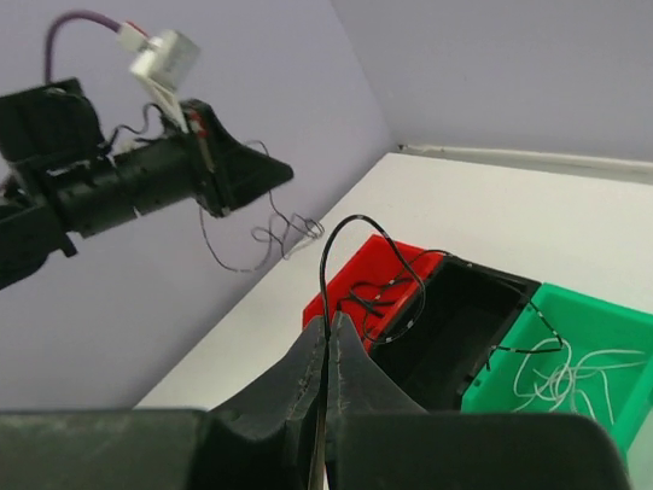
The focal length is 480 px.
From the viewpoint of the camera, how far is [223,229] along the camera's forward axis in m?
0.780

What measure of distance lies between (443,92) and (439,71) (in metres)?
0.038

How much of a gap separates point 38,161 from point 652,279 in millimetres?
576

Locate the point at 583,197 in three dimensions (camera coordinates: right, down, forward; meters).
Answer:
(0.336, -0.062, 0.607)

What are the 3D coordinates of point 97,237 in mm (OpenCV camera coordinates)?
(-313, -10, 664)

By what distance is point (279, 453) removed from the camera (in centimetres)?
4.4

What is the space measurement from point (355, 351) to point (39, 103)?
353 mm

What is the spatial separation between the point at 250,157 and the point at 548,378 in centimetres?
35.2

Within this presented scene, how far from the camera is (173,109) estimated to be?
39.6 cm

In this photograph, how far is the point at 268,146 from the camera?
79.1 centimetres

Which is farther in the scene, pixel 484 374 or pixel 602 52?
pixel 602 52

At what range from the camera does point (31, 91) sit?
1.163 feet

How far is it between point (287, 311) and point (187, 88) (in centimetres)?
35.1

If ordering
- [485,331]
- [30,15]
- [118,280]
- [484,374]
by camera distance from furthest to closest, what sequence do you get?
[118,280]
[30,15]
[485,331]
[484,374]

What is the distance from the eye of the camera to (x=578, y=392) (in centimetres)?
41.6

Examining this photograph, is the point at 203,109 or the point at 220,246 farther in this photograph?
the point at 220,246

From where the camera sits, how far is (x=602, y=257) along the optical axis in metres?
0.527

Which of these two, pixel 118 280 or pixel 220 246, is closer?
pixel 118 280

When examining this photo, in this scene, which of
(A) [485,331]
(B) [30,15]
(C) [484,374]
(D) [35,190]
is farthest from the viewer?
(B) [30,15]

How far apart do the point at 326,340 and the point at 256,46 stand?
27.67 inches

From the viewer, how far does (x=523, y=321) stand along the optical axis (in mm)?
423

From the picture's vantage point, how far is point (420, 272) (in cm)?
58.2

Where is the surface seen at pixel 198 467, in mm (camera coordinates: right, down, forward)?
(-9, 15, 32)
